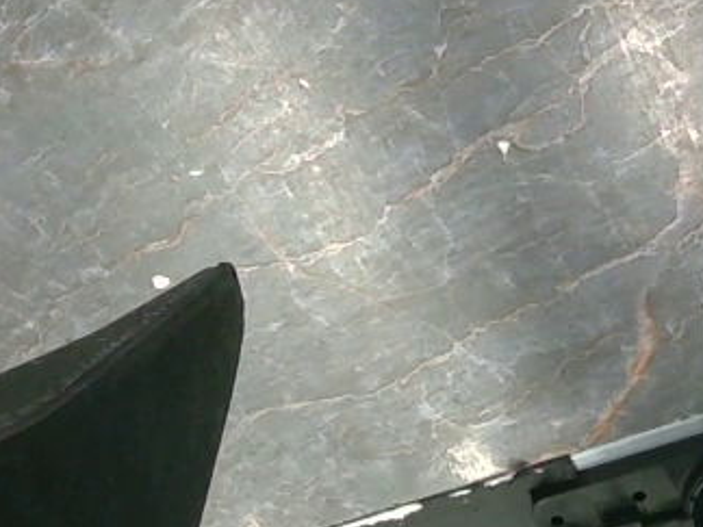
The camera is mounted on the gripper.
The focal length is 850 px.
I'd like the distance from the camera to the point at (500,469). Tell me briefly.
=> Around 397 mm.
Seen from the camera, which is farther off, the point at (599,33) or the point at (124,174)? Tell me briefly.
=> The point at (124,174), by depth.
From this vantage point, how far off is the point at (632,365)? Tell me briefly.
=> It's about 359 mm away.
